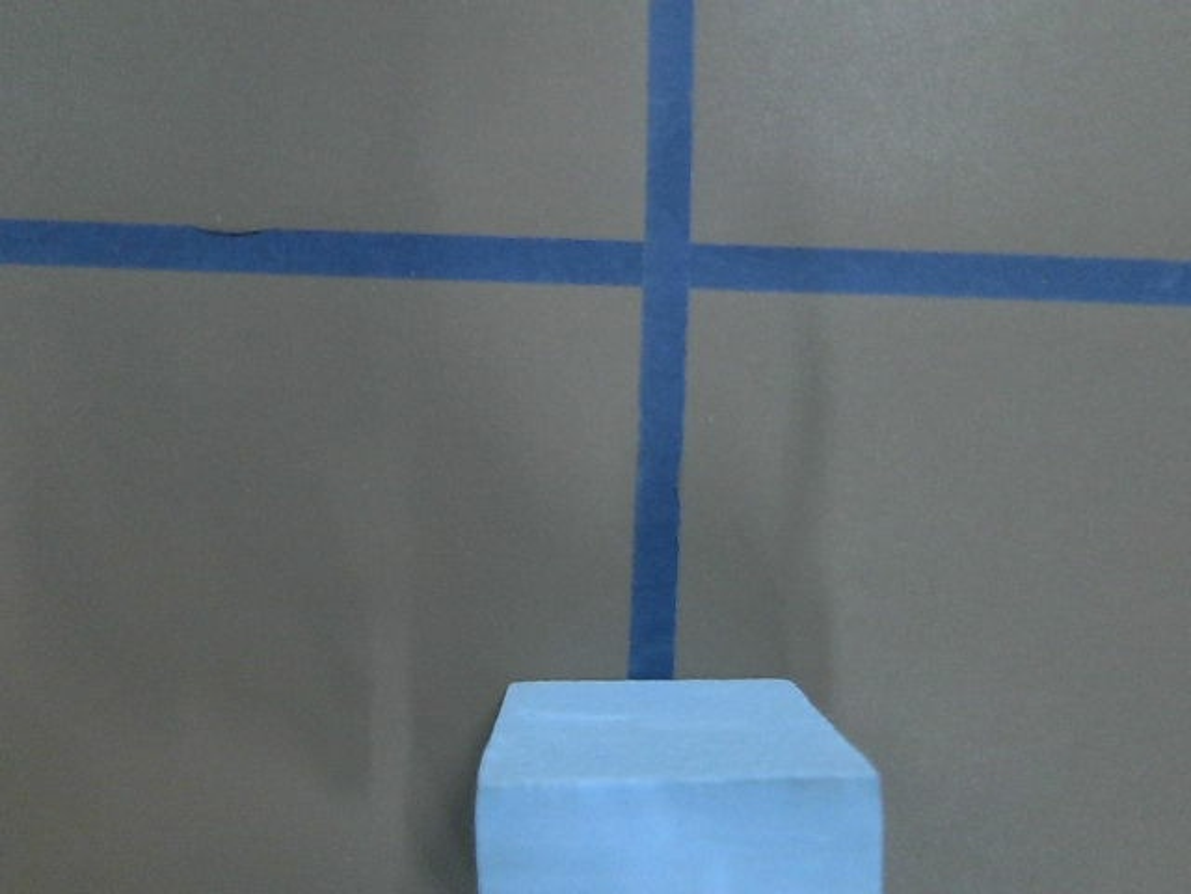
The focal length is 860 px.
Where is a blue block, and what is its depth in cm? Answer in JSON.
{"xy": [683, 786], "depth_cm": 12.5}
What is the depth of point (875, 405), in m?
0.19
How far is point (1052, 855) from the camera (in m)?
0.18
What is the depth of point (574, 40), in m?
0.19
